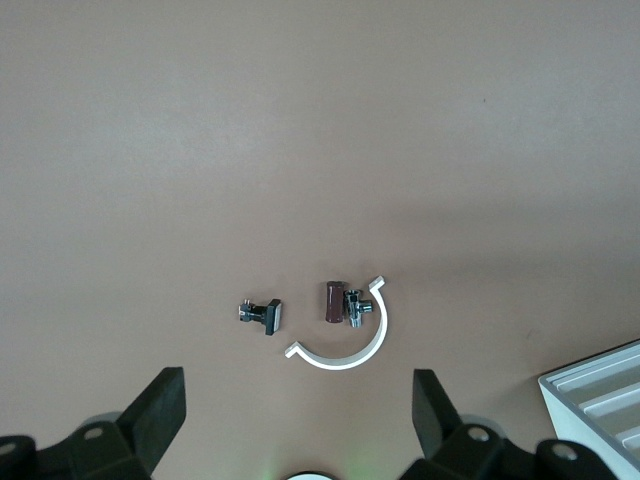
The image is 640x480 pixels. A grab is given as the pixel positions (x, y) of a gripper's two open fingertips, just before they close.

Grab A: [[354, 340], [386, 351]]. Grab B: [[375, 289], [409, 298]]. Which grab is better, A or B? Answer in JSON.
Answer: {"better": "A", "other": "finger_hits_object"}

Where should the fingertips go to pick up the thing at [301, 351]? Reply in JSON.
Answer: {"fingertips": [[362, 365], [365, 336]]}

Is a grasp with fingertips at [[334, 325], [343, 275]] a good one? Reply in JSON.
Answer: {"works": true}

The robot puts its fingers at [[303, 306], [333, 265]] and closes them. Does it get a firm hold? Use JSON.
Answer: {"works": false, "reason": "slips"}

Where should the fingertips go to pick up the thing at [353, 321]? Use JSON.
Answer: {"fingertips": [[341, 325], [355, 282]]}

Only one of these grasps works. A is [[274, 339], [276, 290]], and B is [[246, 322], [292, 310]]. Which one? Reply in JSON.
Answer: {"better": "A", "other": "slips"}

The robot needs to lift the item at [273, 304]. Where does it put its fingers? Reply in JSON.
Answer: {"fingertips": [[260, 291], [265, 341]]}

